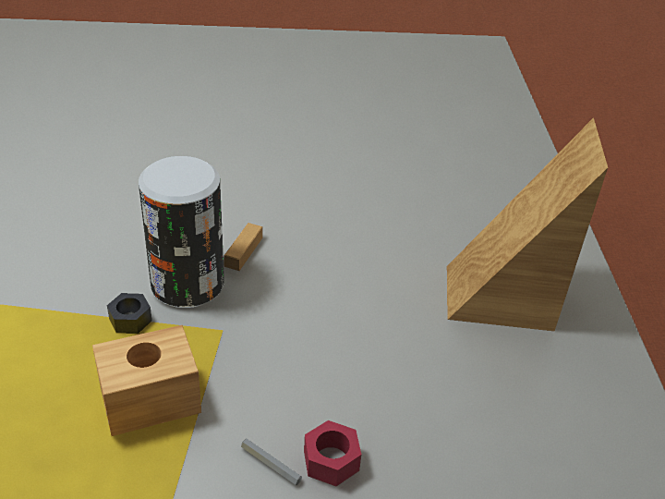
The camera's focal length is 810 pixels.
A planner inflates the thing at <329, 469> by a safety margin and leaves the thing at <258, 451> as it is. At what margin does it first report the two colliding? Approximately 0.5 cm.
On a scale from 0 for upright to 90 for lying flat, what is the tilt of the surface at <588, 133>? Approximately 29 degrees.
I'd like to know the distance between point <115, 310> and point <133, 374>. Approximately 10.9 cm.
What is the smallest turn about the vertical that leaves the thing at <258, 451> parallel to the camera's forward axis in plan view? Approximately 56 degrees.
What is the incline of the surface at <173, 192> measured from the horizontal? Approximately 2 degrees.
